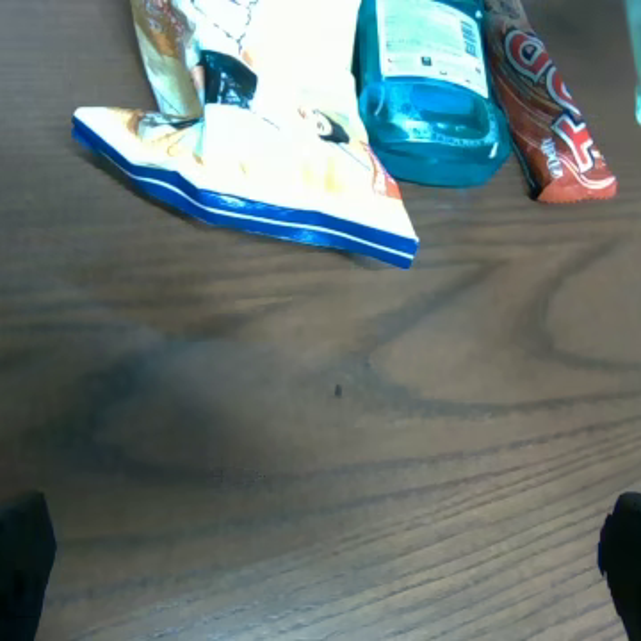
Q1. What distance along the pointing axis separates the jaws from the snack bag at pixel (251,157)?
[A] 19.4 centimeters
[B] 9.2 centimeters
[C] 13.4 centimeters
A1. [C] 13.4 centimeters

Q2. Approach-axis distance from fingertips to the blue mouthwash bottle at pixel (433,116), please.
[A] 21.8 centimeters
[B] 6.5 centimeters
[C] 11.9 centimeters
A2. [A] 21.8 centimeters

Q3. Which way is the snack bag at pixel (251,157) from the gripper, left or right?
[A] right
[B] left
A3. [B] left

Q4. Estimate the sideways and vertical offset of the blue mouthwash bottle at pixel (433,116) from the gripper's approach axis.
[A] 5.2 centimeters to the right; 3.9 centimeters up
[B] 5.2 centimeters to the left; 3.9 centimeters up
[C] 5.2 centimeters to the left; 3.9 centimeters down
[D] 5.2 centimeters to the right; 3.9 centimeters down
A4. [A] 5.2 centimeters to the right; 3.9 centimeters up

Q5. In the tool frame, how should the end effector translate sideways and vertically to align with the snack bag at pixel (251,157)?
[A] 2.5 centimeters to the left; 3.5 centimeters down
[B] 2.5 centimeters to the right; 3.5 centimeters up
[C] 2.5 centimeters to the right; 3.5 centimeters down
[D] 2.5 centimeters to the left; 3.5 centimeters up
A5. [D] 2.5 centimeters to the left; 3.5 centimeters up

